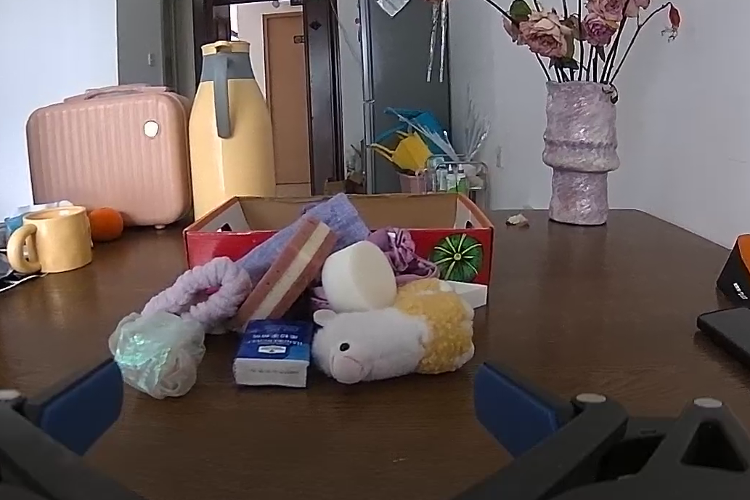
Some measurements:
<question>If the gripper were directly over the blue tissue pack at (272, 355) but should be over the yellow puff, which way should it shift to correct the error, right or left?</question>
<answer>right</answer>
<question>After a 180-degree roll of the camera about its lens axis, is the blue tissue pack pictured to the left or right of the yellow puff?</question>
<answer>right</answer>
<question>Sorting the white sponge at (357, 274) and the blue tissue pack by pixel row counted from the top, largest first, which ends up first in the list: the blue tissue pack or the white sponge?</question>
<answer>the blue tissue pack</answer>
